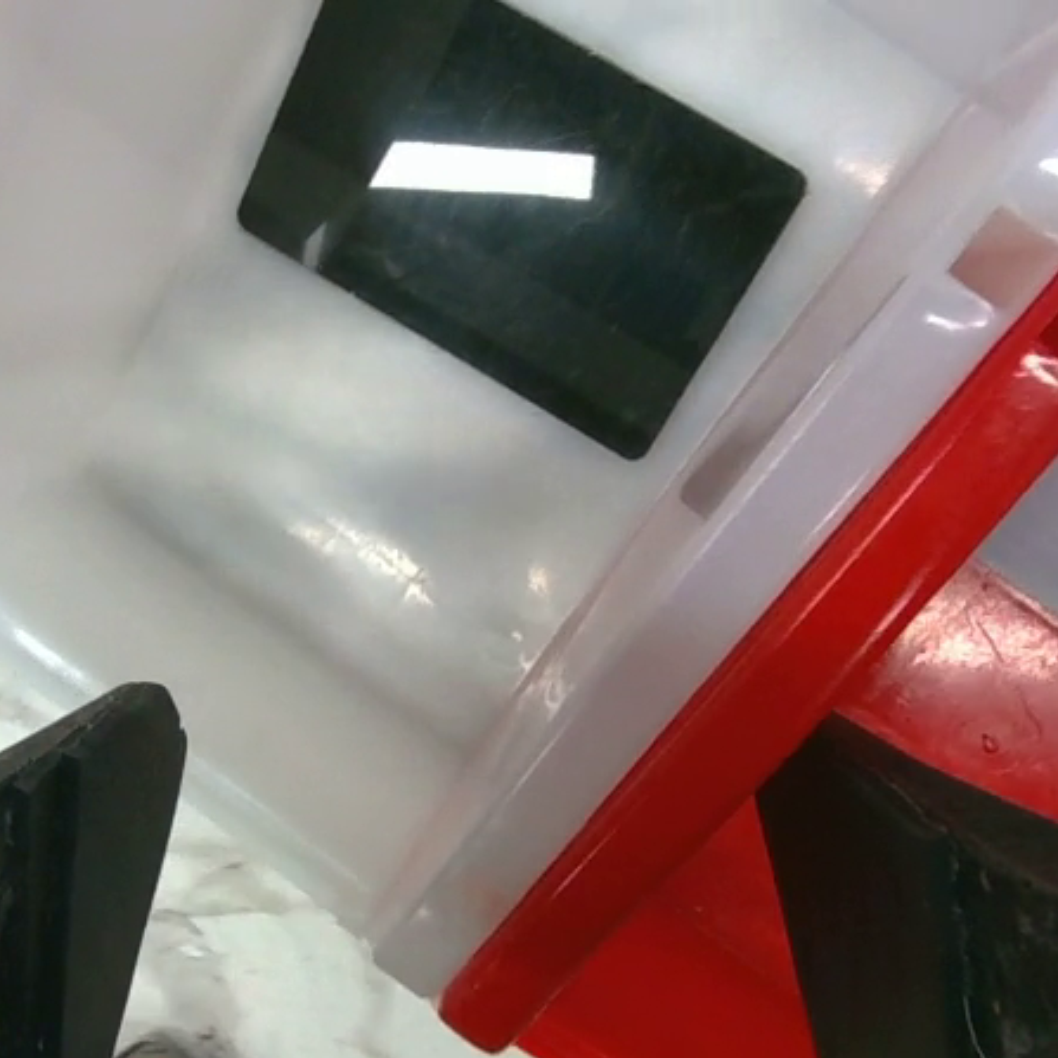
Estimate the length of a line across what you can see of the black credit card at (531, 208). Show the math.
Real size ≈ 8.5 cm
Endpoints: (299, 71), (725, 323)
Size in the image = √((725 - 299)² + (323 - 71)²) = 495 px
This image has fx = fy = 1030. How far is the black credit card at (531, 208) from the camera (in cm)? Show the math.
Depth = focal length × real size / size in the image = 1030 × 8.5 / 495 = 17.7 cm
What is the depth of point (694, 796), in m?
0.11
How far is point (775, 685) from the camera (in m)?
0.10
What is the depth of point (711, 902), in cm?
19.7
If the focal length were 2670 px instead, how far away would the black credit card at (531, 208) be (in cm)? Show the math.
Depth = focal length × real size / size in the image = 2670 × 8.5 / 495 = 45.8 cm
